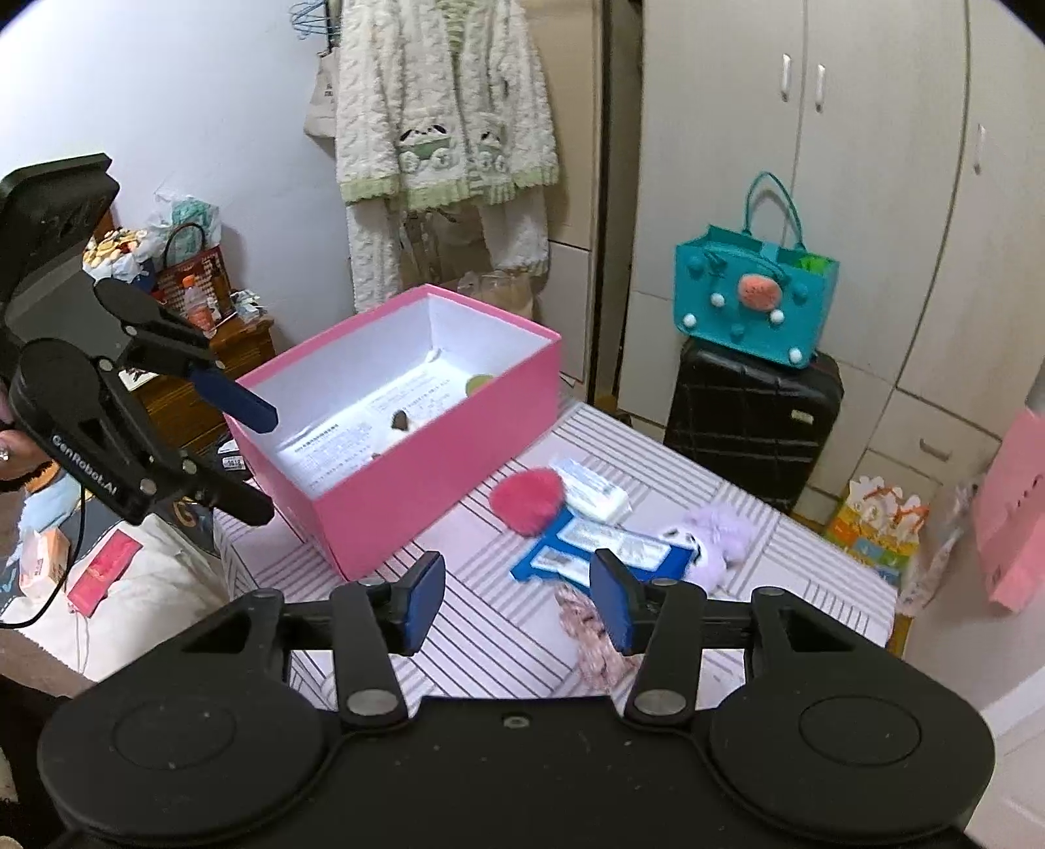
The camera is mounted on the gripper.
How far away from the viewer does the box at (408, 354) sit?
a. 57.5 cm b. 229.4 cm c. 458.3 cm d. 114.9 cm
a.
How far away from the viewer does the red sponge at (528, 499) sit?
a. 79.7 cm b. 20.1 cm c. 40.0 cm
c.
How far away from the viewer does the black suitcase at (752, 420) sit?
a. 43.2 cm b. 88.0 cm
b.
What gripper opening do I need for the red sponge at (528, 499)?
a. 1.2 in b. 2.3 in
b.
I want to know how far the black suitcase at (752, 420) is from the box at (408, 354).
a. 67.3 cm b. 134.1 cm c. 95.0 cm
a.
